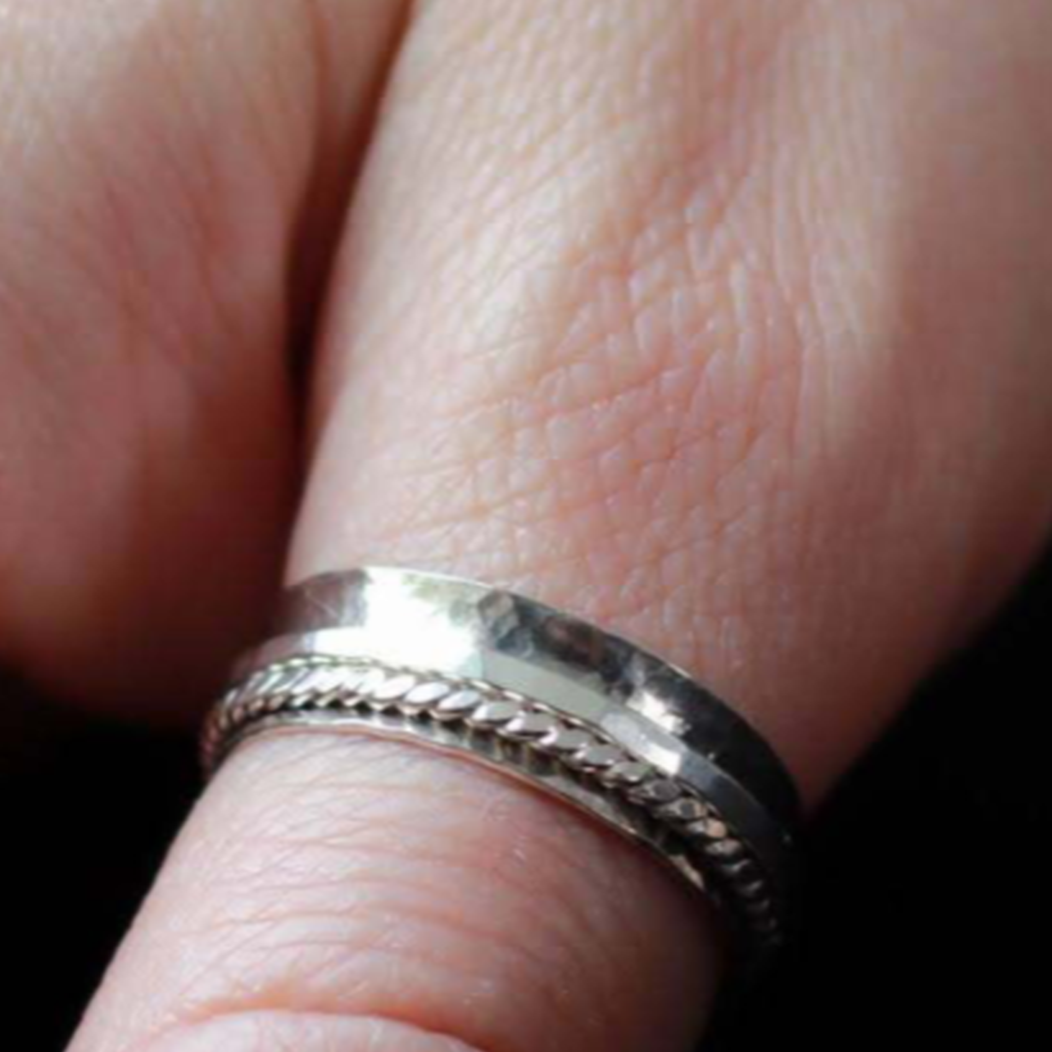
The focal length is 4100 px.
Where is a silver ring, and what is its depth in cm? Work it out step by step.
Position in the image: (534, 724)
Edge pixels: (278, 617), (791, 827)
Span in the image = √((791 − 278)² + (827 − 617)²) = 554 px
Physical span ≈ 2.0 cm
Distance from the camera = focal length × physical span ÷ span in the image = 4100 × 2.0 ÷ 554 = 14.8 cm
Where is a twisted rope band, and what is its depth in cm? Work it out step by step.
Position in the image: (519, 753)
Edge pixels: (268, 665), (781, 871)
Span in the image = √((781 − 268)² + (871 − 665)²) = 553 px
Physical span ≈ 2.0 cm
Distance from the camera = focal length × physical span ÷ span in the image = 4100 × 2.0 ÷ 553 = 14.8 cm
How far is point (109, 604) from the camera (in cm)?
16.9
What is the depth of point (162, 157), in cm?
15.9
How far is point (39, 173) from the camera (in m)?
0.159
